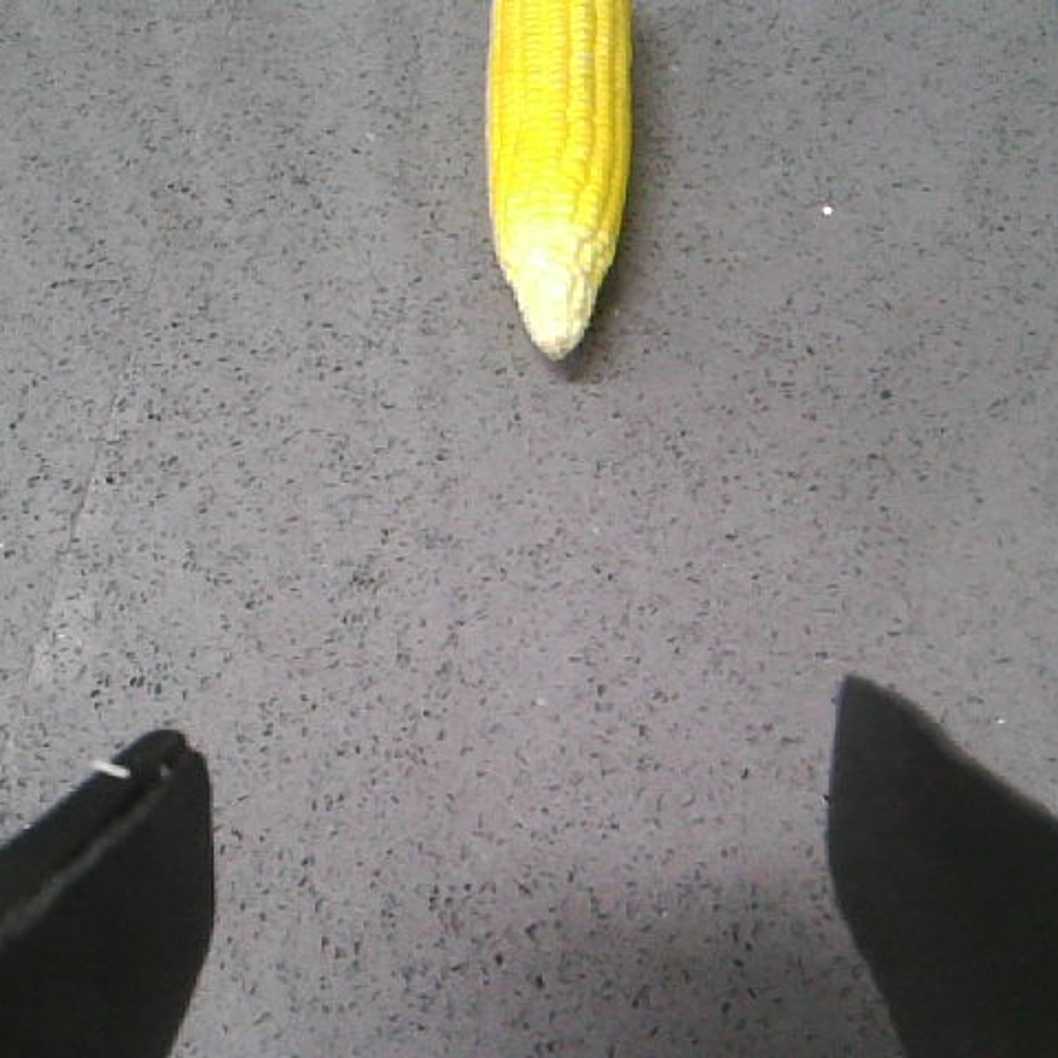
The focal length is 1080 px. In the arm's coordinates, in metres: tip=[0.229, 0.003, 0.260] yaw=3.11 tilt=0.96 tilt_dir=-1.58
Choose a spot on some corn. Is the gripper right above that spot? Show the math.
Corn: pixel (560, 54)
Where the gripper would land: (553, 1036)
Error right in the image ≈ 0.012 m
Error up in the image ≈ 0.280 m
Image right, in the arm's axes = (cos(yaw), sin(yaw)) = (cos(3.11), sin(3.11)) = (-1.000, 0.032)
Image up, in the arm's axes = (-sin(yaw), cos(yaw)) = (-0.032, -1.000)
Move = error right · image right + error up · image up = 0.012 · (-1.000, 0.032) + 0.280 · (-0.032, -1.000) = (-0.021, -0.280) m
New position = tip + move = (0.229, 0.003) + (-0.021, -0.280) = (0.208, -0.277) m
Length of the move = √((-0.021)² + (-0.280)²) = 0.281 m
Lined up (within 0.02 m)? 0.281 ≥ 0.02, so no
